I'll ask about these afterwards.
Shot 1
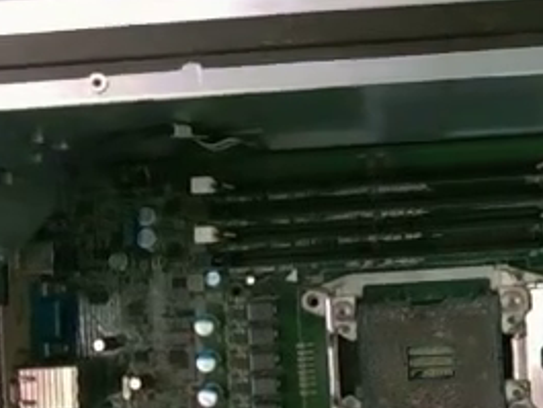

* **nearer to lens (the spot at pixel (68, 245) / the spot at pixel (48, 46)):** spot at pixel (48, 46)
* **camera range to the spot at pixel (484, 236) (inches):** 13.0
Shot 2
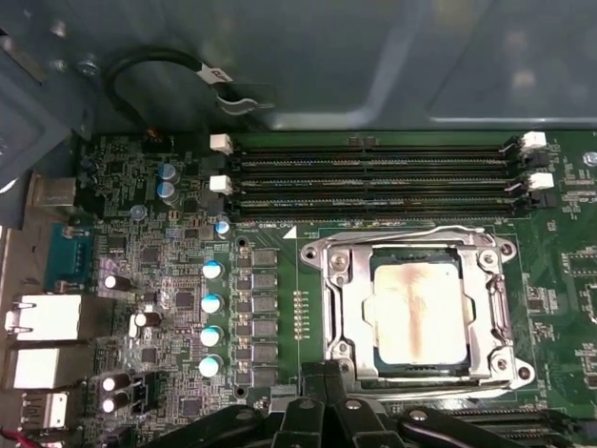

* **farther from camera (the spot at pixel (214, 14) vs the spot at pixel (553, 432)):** spot at pixel (553, 432)
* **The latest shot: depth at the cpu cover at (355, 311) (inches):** 6.5
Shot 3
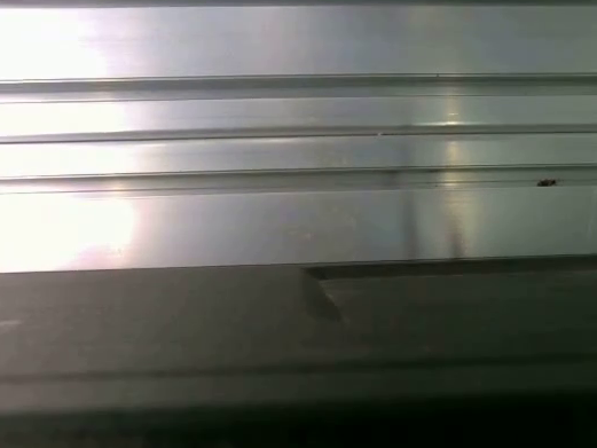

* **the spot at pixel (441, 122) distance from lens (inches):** 8.0
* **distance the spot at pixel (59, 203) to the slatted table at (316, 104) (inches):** 4.9
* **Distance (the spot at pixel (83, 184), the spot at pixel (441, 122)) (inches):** 6.5
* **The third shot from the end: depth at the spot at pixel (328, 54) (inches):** 7.7
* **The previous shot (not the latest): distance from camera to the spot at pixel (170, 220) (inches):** 7.1
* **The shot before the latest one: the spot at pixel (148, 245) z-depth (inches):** 7.0
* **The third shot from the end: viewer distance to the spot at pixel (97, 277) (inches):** 13.9
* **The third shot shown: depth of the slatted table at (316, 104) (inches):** 7.9
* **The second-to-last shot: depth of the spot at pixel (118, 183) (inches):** 7.2
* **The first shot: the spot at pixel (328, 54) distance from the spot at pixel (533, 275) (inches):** 6.8
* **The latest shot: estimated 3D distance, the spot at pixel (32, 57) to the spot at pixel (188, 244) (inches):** 4.0
